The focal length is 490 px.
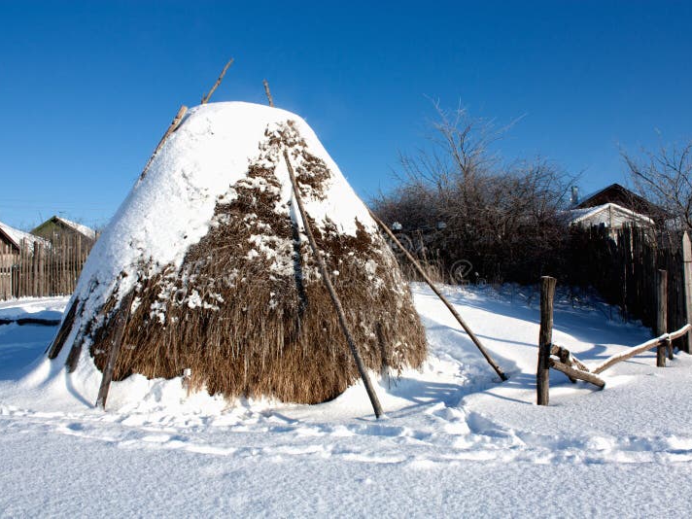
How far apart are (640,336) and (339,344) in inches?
242

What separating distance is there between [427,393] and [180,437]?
2.64 meters

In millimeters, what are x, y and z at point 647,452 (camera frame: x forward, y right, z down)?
(3058, 1869, 1195)

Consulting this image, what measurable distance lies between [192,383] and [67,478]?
1.74 meters

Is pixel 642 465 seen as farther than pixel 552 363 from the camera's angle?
No

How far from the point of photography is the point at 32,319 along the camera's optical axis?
351 inches

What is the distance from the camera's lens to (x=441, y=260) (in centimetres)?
1322

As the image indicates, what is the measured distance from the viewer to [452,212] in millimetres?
13448

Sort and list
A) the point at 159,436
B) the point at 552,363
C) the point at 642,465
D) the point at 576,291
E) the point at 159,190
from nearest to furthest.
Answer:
1. the point at 642,465
2. the point at 159,436
3. the point at 552,363
4. the point at 159,190
5. the point at 576,291

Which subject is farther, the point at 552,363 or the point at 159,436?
the point at 552,363

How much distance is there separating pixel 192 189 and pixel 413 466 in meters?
3.66

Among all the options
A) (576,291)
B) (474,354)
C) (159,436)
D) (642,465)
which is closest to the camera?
(642,465)

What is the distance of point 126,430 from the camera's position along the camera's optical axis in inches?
142

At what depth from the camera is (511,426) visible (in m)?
3.71

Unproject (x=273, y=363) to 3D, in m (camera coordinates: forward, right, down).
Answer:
(4.50, -0.67, 0.96)

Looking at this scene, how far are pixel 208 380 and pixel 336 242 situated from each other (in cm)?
191

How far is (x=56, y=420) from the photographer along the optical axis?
12.7 ft

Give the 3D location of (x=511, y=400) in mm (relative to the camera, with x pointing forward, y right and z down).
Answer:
(4502, 1517, 1294)

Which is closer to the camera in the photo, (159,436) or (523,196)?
(159,436)

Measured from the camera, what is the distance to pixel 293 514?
2272 mm

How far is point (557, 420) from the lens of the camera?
3.80m

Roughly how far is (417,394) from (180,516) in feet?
10.6

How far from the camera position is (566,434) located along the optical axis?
3.44 metres
